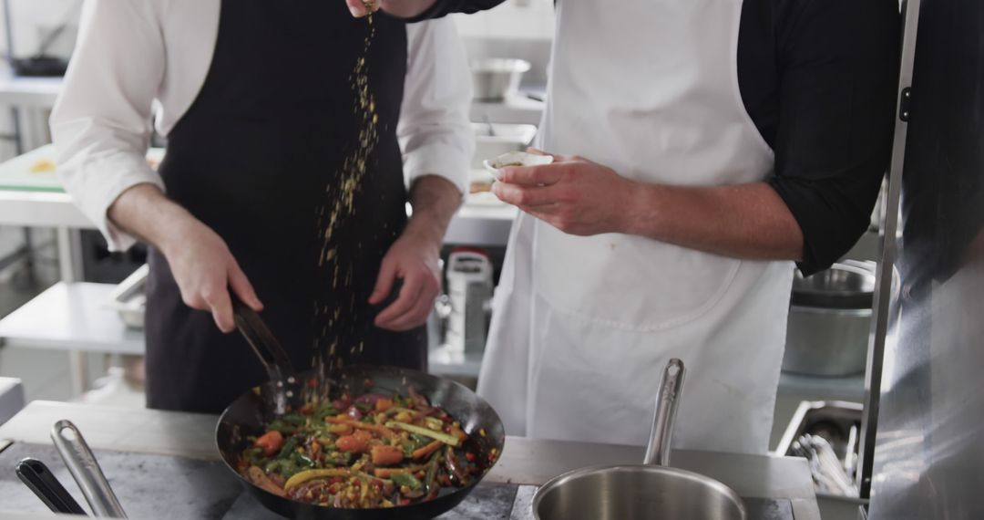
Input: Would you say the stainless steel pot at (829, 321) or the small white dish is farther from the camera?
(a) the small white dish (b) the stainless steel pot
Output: (b)
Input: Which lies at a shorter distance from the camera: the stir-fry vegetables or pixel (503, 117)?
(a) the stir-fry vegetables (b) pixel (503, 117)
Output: (a)
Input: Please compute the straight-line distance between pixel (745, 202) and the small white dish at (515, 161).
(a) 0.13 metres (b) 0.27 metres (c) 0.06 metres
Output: (b)
